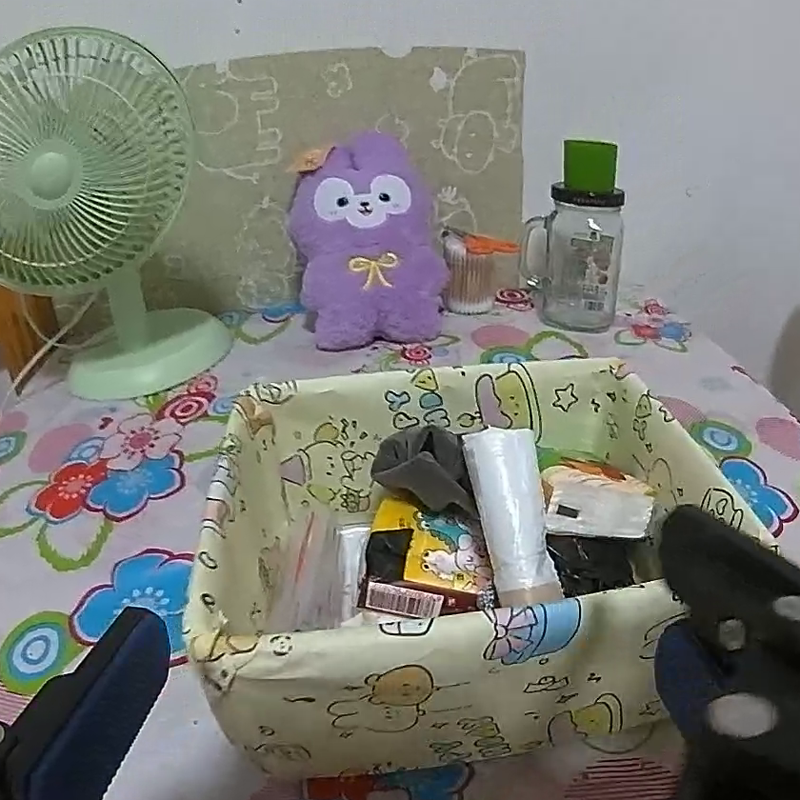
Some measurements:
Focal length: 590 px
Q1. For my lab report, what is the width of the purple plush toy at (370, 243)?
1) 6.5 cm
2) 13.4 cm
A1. 2

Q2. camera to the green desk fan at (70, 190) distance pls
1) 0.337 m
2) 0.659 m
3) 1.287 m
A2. 1

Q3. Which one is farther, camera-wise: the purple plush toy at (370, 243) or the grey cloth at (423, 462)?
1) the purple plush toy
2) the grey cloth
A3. 1

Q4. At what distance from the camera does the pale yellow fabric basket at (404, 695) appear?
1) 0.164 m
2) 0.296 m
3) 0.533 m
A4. 1

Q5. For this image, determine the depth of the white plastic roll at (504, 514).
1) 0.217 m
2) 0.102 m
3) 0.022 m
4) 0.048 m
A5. 1

